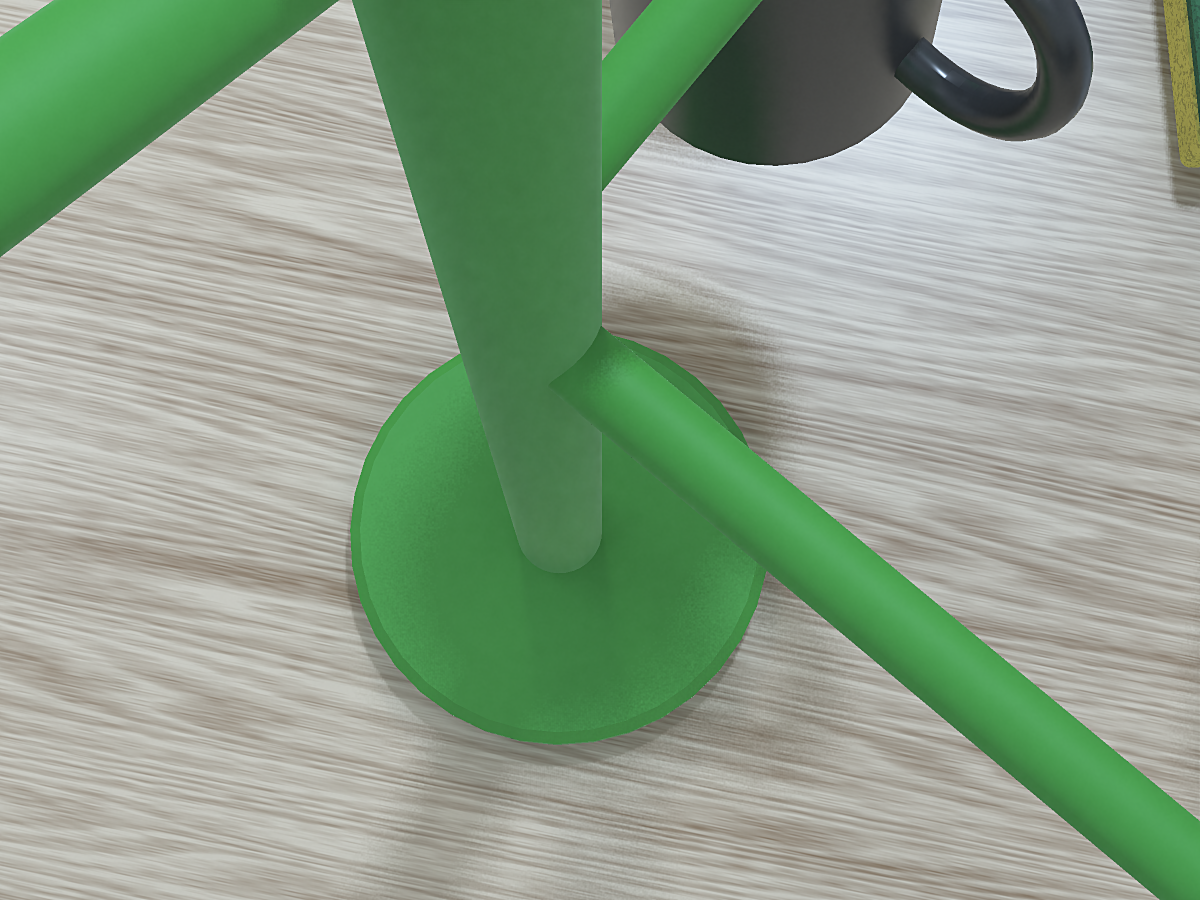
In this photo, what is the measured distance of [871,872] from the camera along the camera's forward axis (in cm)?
55.4

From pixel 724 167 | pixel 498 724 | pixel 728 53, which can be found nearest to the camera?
pixel 728 53

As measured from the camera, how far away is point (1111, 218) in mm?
585

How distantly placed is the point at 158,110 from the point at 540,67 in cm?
5.3

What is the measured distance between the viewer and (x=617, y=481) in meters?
0.558

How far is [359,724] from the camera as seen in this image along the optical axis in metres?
0.561

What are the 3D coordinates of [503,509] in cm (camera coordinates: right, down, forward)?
(-2.6, 1.6, 55.7)

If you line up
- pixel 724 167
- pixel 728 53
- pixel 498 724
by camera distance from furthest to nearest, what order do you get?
1. pixel 724 167
2. pixel 498 724
3. pixel 728 53

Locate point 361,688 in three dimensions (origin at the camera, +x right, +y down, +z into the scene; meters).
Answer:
(-0.065, 0.065, 0.562)

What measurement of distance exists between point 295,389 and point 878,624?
12.05 inches

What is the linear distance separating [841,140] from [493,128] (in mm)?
253

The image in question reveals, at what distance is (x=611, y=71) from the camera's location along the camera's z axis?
265 mm

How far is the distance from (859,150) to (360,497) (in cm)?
17.2

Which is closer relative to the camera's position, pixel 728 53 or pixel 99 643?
pixel 728 53

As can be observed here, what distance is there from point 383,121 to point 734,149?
17.9 cm

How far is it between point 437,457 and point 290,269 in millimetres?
72

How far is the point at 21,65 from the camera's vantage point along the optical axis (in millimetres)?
131

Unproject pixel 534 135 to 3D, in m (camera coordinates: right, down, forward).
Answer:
(-0.006, -0.030, 0.200)

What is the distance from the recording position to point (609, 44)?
1.949 ft

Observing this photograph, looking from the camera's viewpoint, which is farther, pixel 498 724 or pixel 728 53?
pixel 498 724

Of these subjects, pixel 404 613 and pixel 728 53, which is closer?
pixel 728 53

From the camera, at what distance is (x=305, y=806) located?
55.7 cm

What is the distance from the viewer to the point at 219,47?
140mm
